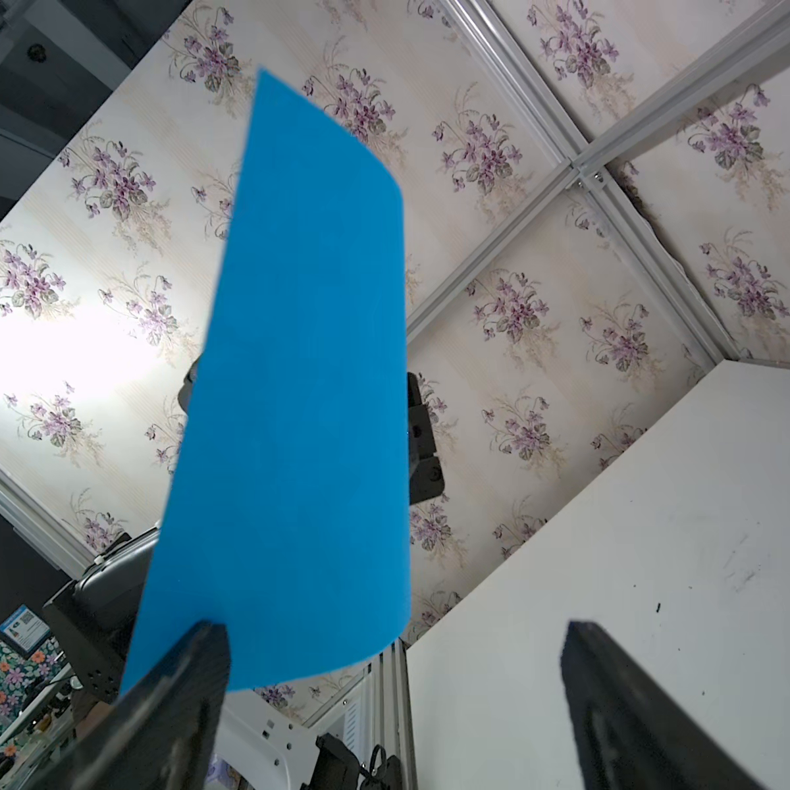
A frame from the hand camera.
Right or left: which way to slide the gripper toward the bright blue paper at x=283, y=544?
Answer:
Left
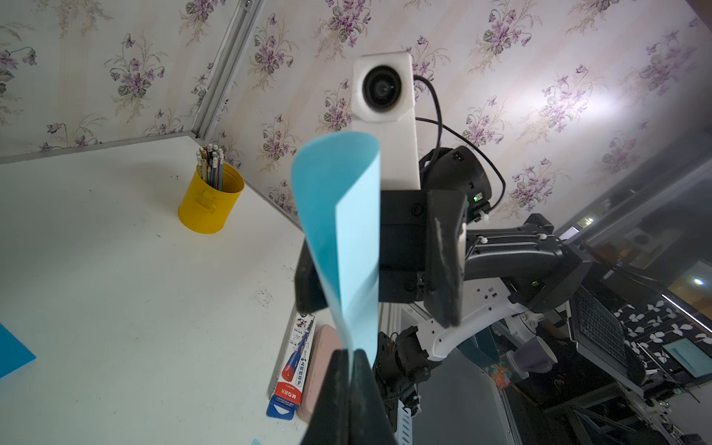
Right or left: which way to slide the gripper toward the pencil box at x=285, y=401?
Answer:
Left
